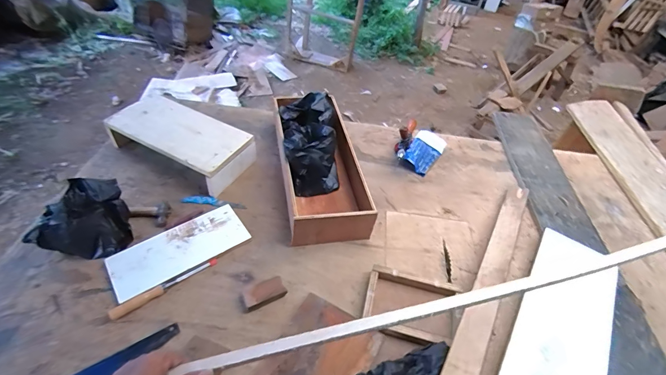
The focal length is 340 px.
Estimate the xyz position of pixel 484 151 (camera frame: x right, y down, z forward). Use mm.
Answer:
(566, -134, 1271)

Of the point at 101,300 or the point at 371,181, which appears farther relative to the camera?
the point at 371,181

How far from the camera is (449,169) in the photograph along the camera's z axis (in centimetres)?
116.3

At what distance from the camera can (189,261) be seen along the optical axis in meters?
0.831

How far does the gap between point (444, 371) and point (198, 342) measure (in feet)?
1.624

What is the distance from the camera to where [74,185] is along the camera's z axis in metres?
0.767

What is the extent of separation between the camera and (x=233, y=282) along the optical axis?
0.822m

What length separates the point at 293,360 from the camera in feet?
2.206

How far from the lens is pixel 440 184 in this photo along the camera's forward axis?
112.3 centimetres

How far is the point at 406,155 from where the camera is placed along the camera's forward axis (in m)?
1.148

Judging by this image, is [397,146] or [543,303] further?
[397,146]

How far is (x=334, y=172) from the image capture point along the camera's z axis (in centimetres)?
104.5

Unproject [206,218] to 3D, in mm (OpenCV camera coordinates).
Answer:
(-346, 84, 918)

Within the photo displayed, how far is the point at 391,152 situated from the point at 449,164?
203 millimetres

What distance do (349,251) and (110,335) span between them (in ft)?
1.862

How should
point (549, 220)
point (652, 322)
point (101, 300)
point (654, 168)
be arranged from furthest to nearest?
point (654, 168)
point (549, 220)
point (652, 322)
point (101, 300)

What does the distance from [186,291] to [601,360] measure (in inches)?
36.19

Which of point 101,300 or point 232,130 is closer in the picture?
point 101,300

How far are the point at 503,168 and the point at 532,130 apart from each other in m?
0.246

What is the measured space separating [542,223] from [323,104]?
29.74 inches

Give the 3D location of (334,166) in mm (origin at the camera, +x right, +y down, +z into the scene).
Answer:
(4, -66, 1050)

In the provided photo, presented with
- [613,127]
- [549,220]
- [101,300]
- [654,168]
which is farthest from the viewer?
[613,127]

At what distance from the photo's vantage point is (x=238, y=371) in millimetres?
681
